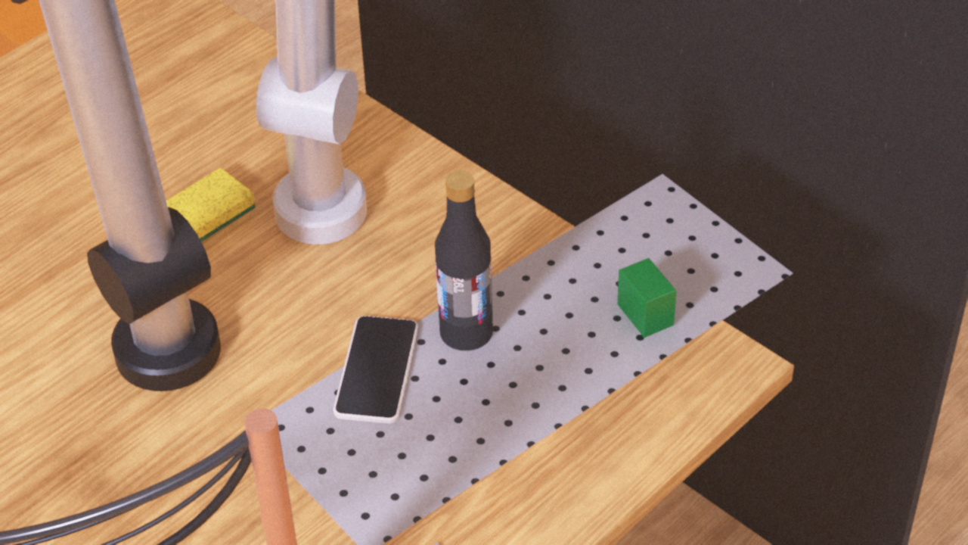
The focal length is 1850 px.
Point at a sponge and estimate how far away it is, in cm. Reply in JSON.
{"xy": [213, 203], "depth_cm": 218.4}
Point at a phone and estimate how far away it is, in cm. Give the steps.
Pixel: (376, 369)
Edge pixels: (346, 362), (407, 376)
Span in pixels = √((407 − 346)² + (376 − 362)²) = 63 px
Physical span ≈ 7.0 cm
Distance = focal length × physical span ÷ span in pixels = 1850 × 7.0 ÷ 63 = 205.6 cm
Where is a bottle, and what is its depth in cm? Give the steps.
Pixel: (463, 269)
Edge pixels: (436, 261), (491, 259)
Span in pixels = √((491 − 436)² + (261 − 259)²) = 55 px
Physical span ≈ 5.9 cm
Distance = focal length × physical span ÷ span in pixels = 1850 × 5.9 ÷ 55 = 198.5 cm
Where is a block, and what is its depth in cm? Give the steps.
Pixel: (646, 297)
Edge pixels: (623, 268), (670, 326)
Span in pixels = √((670 − 623)² + (326 − 268)²) = 75 px
Physical span ≈ 8.4 cm
Distance = focal length × physical span ÷ span in pixels = 1850 × 8.4 ÷ 75 = 207.2 cm
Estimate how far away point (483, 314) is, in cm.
201.6
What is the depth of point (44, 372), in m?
2.040
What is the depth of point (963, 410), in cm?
312.8
